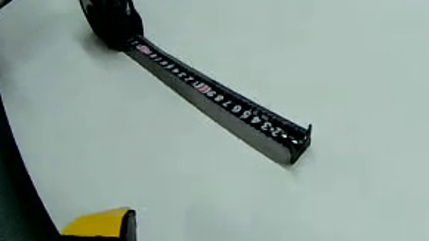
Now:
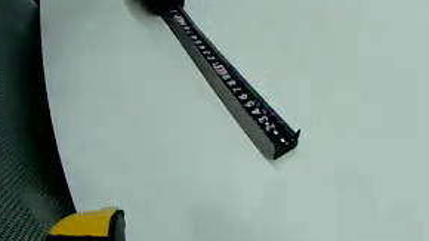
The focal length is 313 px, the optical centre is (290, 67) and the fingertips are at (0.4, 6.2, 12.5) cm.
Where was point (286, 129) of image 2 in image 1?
[295, 128]
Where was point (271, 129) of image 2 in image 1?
[278, 133]
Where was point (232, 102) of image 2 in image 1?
[225, 117]
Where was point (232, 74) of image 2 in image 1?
[217, 89]
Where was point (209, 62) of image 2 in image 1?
[188, 84]
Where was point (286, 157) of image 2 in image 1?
[303, 159]
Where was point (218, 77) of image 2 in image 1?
[202, 96]
